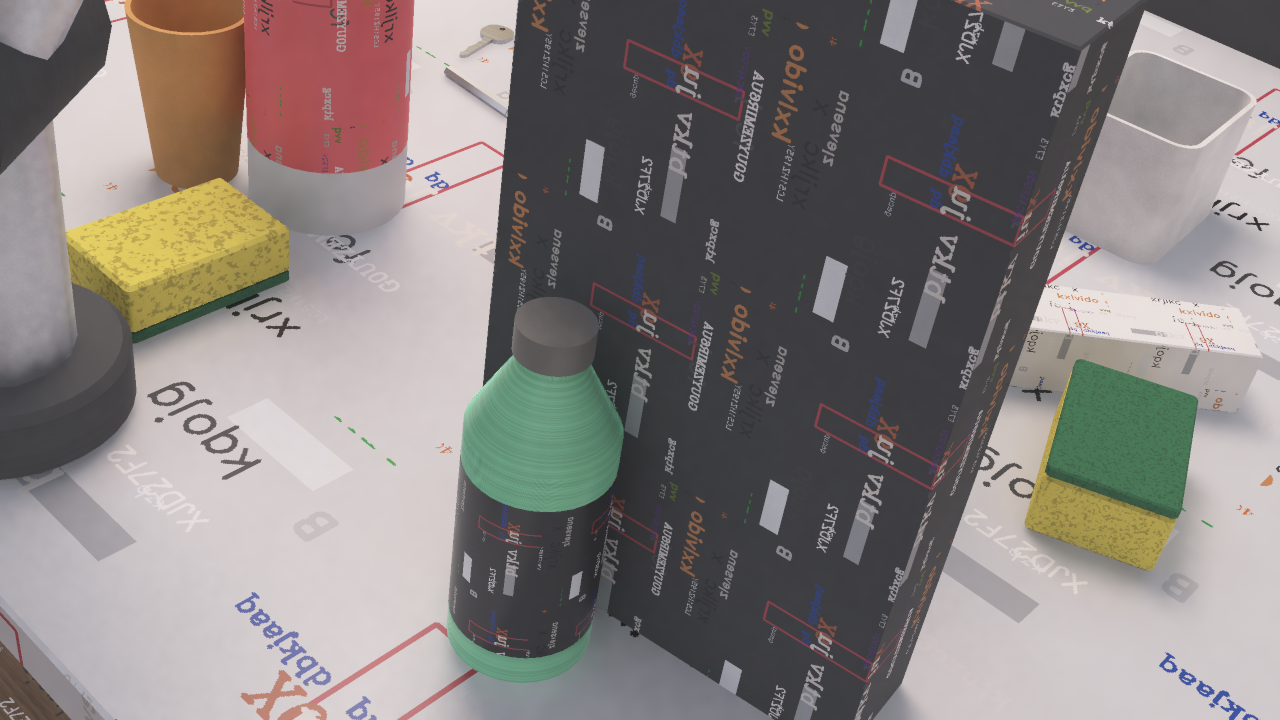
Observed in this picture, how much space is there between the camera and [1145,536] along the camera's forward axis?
0.705 meters

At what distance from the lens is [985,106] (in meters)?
0.440

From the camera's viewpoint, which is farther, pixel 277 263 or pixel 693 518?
pixel 277 263

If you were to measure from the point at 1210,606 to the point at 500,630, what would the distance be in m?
0.335

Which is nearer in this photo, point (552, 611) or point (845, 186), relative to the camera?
point (845, 186)

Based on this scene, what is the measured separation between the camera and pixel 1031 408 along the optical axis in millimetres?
805

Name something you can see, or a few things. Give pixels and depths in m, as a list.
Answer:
- bin (1151, 171): 0.903 m

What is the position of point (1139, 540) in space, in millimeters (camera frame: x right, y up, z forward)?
(231, -84, 707)

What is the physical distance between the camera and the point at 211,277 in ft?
2.503

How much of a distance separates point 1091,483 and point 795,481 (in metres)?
0.213

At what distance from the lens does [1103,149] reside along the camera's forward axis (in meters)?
0.917

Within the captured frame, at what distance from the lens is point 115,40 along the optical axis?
38.81 inches

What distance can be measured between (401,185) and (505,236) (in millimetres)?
297

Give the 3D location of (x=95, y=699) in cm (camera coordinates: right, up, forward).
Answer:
(-20.7, -12.9, 58.1)

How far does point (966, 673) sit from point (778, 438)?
0.569 ft

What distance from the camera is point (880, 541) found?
0.539m

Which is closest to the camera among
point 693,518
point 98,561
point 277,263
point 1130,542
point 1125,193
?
point 693,518

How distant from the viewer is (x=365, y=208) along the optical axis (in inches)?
33.19
